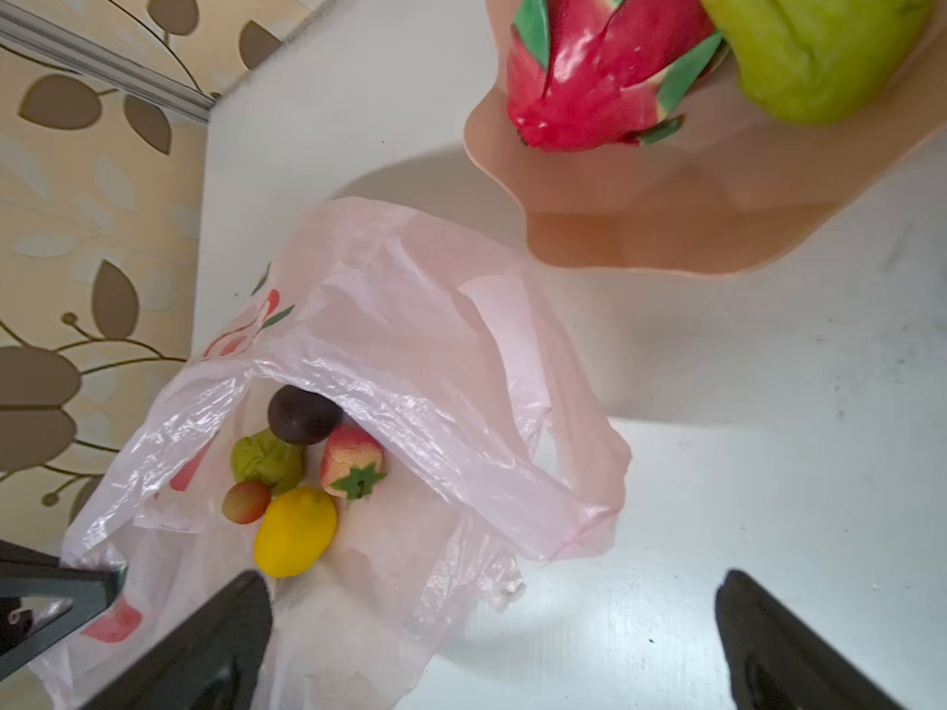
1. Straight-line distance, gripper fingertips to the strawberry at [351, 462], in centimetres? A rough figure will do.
30 centimetres
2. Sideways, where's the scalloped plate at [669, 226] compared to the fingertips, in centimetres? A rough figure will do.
10 centimetres to the right
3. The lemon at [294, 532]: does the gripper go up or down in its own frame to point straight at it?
Down
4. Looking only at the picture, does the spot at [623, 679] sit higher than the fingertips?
No
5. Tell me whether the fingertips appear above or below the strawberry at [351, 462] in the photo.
Below
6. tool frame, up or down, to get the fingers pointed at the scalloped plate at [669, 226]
Up
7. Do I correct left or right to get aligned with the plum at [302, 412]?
Left
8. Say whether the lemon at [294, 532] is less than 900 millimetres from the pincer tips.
Yes
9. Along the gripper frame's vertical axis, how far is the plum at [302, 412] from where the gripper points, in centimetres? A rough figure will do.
15 centimetres down
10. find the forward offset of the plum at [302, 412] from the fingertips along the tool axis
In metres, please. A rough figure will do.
0.28 metres
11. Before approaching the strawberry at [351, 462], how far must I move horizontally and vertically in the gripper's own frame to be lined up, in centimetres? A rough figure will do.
11 centimetres to the left; 16 centimetres down
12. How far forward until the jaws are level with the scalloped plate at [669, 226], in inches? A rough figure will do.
7 inches
